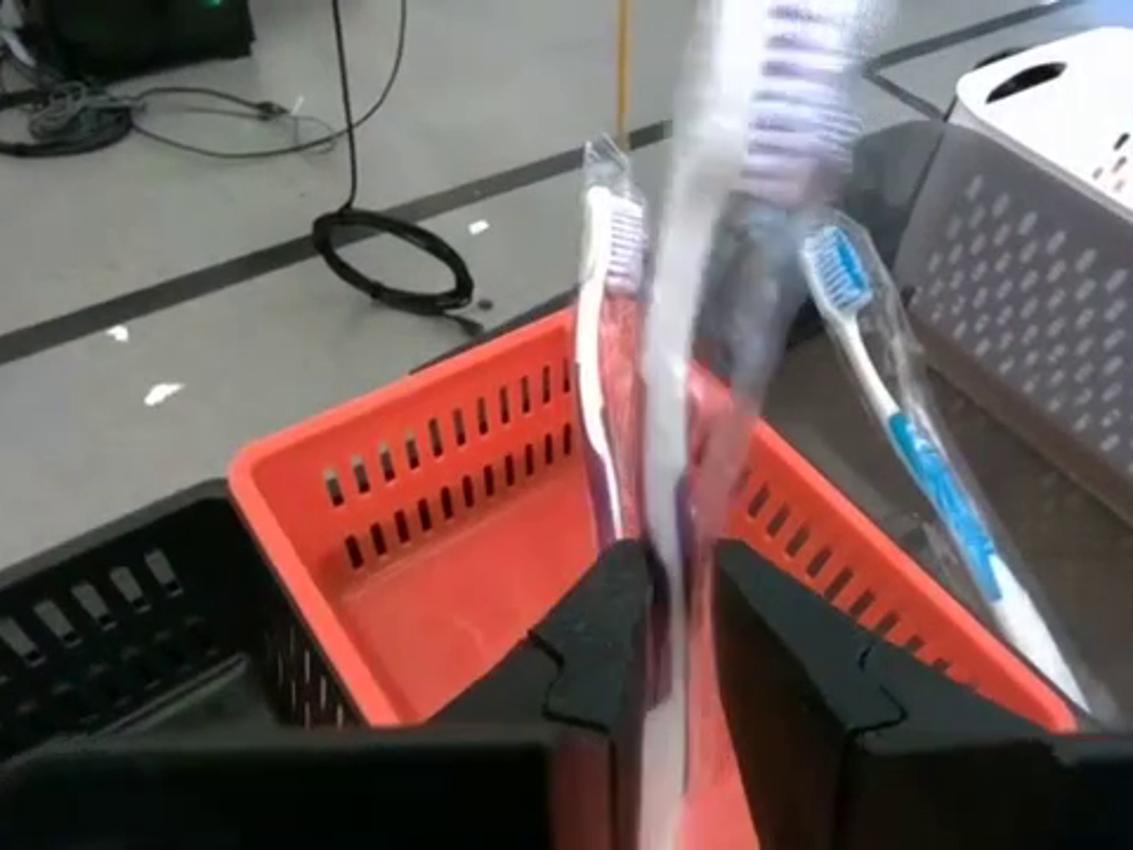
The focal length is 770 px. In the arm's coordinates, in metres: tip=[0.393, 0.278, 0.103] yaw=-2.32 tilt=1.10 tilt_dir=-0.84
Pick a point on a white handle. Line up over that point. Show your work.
White handle: at (666, 390)
Spot straight below the gripper: (674, 566)
Error right in the image ≈ -0.004 m
Error up in the image ≈ 0.018 m
Image right, in the arm's axes = (cos(yaw), sin(yaw)) = (cos(-2.32), sin(-2.32)) = (-0.681, -0.732)
Image up, in the arm's axes = (-sin(yaw), cos(yaw)) = (0.732, -0.681)
Move = error right · image right + error up · image up = -0.004 · (-0.681, -0.732) + 0.018 · (0.732, -0.681) = (0.016, -0.009) m
Goal = tip + move = (0.393, 0.278) + (0.016, -0.009) = (0.409, 0.269) m
Length of the move = √(0.016² + (-0.009)²) = 0.018 m
Lined up already (within 0.02 m)? 0.018 < 0.02, so yes
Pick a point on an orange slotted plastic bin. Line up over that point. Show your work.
Orange slotted plastic bin: at (454, 482)
Spot straight below the gripper: (674, 566)
Error right in the image ≈ -0.039 m
Error up in the image ≈ 0.071 m
Image right, in the arm's axes = (cos(yaw), sin(yaw)) = (cos(-2.32), sin(-2.32)) = (-0.681, -0.732)
Image up, in the arm's axes = (-sin(yaw), cos(yaw)) = (0.732, -0.681)
Move = error right · image right + error up · image up = -0.039 · (-0.681, -0.732) + 0.071 · (0.732, -0.681) = (0.079, -0.020) m
Goal = tip + move = (0.393, 0.278) + (0.079, -0.020) = (0.472, 0.258) m
Length of the move = √(0.079² + (-0.020)²) = 0.081 m
Lined up already (within 0.02 m)? 0.081 ≥ 0.02, so no
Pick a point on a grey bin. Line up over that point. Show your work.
Grey bin: at (1070, 544)
Spot straight below the gripper: (674, 566)
Error right in the image ≈ 0.162 m
Error up in the image ≈ 0.083 m
Image right, in the arm's axes = (cos(yaw), sin(yaw)) = (cos(-2.32), sin(-2.32)) = (-0.681, -0.732)
Image up, in the arm's axes = (-sin(yaw), cos(yaw)) = (0.732, -0.681)
Move = error right · image right + error up · image up = 0.162 · (-0.681, -0.732) + 0.083 · (0.732, -0.681) = (-0.050, -0.175) m
Goal = tip + move = (0.393, 0.278) + (-0.050, -0.175) = (0.343, 0.103) m
Length of the move = √((-0.050)² + (-0.175)²) = 0.182 m
Lined up already (within 0.02 m)? 0.182 ≥ 0.02, so no
